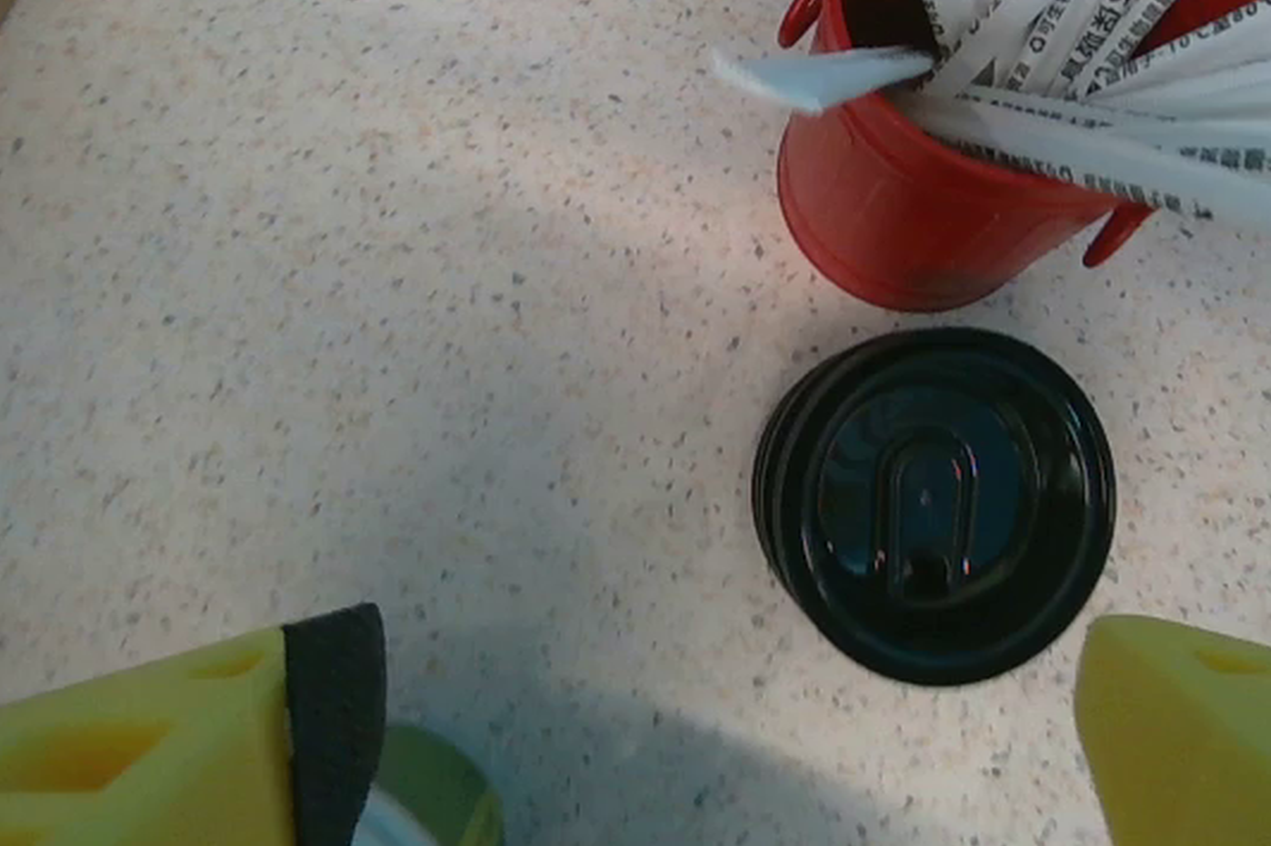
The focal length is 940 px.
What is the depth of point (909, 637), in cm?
23.3
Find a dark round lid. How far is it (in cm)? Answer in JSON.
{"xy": [933, 487], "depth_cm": 23.6}
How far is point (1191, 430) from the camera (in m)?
0.300
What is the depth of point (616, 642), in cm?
27.7
